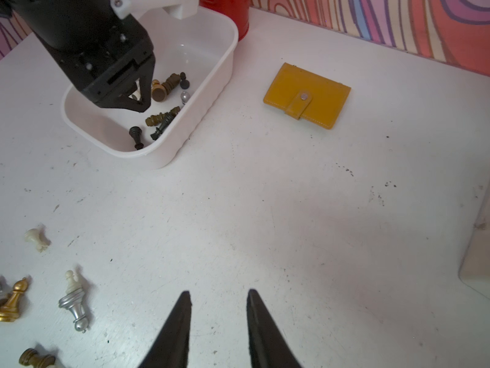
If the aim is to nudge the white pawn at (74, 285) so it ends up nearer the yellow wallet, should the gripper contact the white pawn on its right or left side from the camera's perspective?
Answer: left
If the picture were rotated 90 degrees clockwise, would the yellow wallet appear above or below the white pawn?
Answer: below
